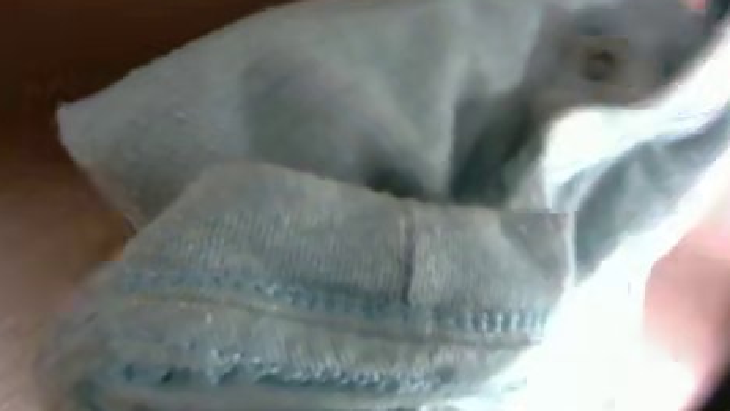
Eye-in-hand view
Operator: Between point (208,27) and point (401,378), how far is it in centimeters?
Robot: 6.5 centimeters
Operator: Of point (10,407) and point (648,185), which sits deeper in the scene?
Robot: point (648,185)
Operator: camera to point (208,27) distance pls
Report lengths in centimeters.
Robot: 8.5 centimeters
